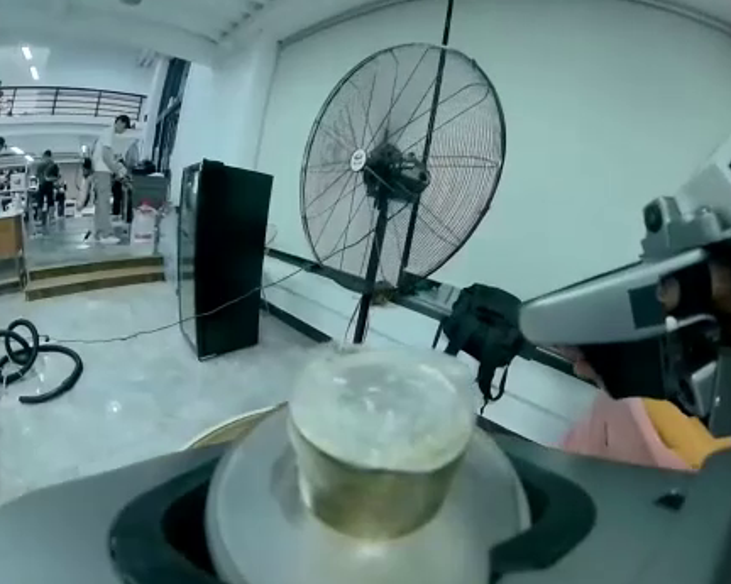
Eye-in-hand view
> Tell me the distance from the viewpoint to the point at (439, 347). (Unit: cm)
135.4
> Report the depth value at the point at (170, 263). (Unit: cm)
225.8
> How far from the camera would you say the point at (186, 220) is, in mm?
1196
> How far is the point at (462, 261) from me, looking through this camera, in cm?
140.7
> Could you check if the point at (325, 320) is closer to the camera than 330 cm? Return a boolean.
True
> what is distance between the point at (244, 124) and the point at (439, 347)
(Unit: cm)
261.2
